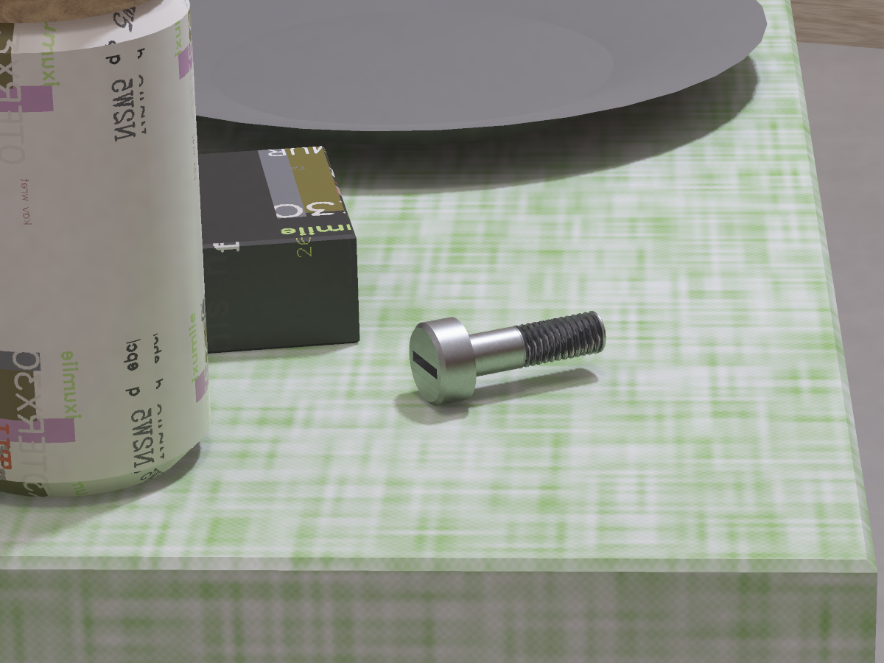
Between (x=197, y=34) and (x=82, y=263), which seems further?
(x=197, y=34)

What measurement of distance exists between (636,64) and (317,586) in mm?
328

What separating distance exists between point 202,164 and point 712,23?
212mm

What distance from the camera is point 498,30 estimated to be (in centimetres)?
102.4

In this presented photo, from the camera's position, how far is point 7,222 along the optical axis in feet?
2.261

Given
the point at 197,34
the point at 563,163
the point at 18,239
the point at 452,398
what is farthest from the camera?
the point at 197,34

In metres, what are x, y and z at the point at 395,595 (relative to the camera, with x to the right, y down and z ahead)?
(-0.009, 0.054, 0.687)

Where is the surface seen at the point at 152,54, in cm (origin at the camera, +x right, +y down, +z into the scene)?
(-5.9, -5.6, 68.8)

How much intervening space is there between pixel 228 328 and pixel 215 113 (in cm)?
13.5

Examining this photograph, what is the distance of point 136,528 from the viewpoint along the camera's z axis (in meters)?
0.702

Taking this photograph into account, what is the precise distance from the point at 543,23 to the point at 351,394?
11.33 inches

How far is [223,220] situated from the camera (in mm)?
798

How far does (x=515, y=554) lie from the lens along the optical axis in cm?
68.6

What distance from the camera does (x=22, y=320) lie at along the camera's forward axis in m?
0.697

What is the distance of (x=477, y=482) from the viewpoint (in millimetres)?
720

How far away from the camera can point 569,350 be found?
76.8 centimetres

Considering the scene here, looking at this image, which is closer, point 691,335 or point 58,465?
point 58,465
